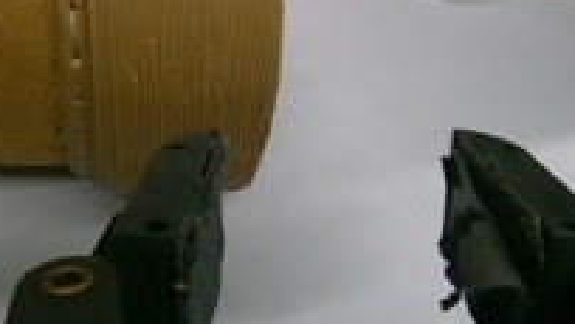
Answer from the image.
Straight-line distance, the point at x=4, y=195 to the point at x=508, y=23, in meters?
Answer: 0.213 meters
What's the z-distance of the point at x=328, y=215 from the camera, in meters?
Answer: 0.193 meters
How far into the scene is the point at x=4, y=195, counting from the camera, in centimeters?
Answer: 17.1 centimeters
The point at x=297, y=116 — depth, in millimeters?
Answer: 211 millimeters
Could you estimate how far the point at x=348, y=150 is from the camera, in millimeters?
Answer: 208 millimeters
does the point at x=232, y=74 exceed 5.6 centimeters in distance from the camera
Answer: Yes
